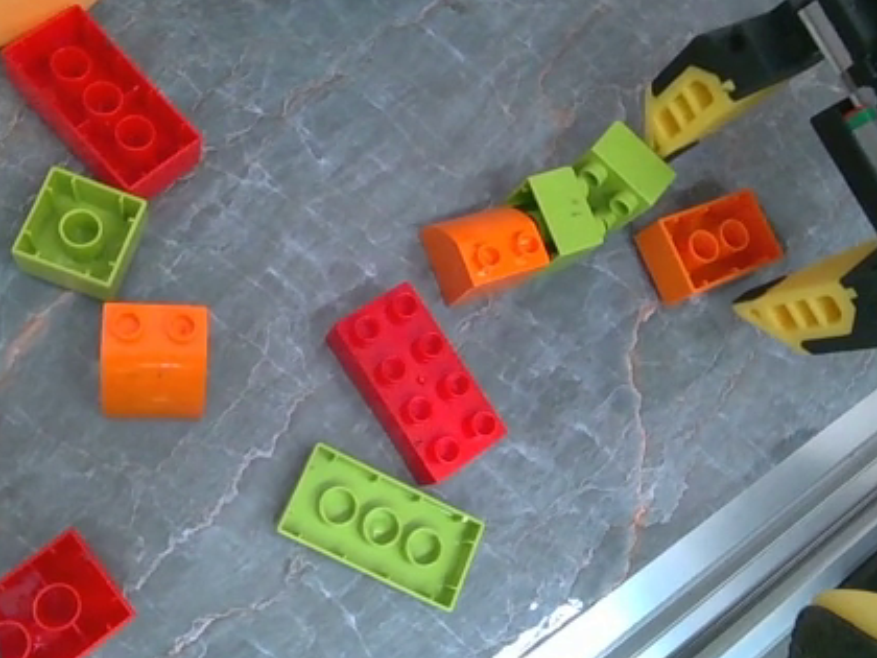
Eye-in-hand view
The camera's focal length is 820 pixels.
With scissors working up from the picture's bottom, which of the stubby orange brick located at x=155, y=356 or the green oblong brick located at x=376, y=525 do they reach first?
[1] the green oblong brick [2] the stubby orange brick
1
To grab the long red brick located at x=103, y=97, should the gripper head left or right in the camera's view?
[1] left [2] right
1
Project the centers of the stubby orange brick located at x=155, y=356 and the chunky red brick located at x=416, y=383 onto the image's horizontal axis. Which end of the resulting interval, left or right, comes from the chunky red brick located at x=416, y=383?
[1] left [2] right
2
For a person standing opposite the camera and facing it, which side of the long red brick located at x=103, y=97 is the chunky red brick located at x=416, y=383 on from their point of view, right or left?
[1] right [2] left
2
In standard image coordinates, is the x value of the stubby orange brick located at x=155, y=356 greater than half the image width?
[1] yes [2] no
2
